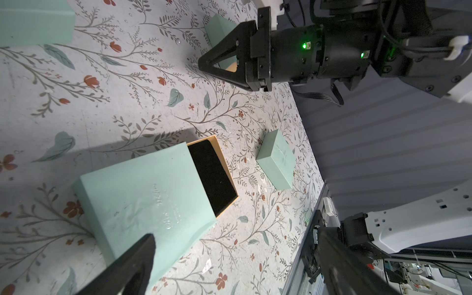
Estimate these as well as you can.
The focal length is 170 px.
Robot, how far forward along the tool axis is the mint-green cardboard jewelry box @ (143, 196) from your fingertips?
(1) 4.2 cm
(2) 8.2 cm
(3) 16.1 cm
(1)
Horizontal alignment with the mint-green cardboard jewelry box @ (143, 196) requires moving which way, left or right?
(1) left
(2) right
(1)
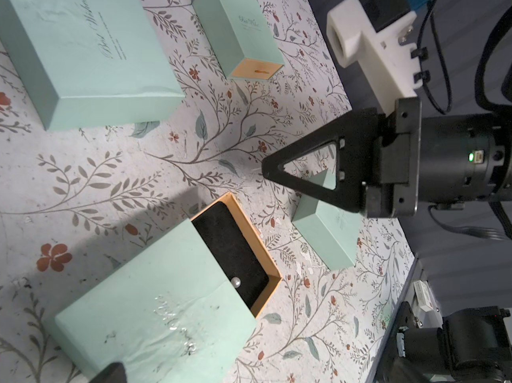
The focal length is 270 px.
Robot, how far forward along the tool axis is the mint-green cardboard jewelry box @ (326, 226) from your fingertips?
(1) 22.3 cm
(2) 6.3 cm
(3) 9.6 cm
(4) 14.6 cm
(1)
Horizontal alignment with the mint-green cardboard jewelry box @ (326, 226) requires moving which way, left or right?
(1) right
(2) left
(1)
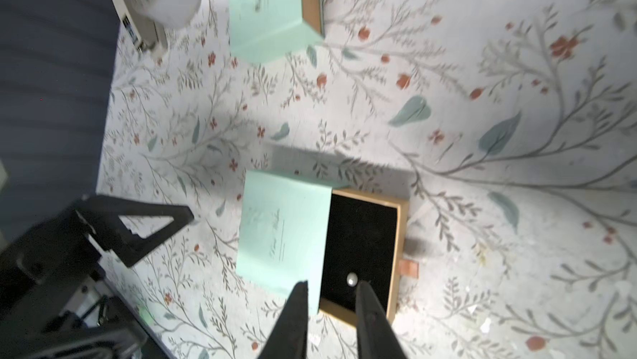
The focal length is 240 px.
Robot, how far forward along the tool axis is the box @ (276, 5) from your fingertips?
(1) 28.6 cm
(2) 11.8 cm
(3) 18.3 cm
(3)
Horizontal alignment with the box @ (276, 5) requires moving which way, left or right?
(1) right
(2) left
(2)
